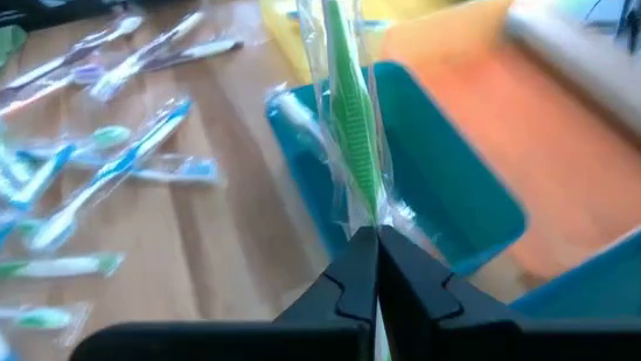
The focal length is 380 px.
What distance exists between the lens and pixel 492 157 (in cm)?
33.9

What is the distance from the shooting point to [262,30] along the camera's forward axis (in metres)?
0.469

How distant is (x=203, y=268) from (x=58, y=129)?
0.223m

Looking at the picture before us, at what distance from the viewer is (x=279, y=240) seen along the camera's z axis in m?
0.305

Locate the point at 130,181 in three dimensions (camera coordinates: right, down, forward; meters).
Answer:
(-0.168, 0.001, 0.345)

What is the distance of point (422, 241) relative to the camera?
288 millimetres

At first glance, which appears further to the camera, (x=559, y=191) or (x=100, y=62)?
(x=100, y=62)

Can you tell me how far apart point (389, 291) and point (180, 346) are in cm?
5.7

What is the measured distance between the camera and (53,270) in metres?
0.297

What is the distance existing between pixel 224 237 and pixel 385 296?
0.793 feet

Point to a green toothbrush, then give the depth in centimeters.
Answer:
[343, 104], 10.6 centimeters

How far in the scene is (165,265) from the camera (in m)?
0.299

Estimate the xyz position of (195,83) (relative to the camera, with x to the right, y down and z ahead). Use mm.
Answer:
(-135, -106, 419)

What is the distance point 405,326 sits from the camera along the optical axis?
0.073 metres

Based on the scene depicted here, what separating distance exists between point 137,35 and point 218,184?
0.854ft

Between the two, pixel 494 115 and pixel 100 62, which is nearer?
pixel 494 115

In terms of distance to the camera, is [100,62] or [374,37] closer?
[374,37]

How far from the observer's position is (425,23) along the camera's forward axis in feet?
1.180
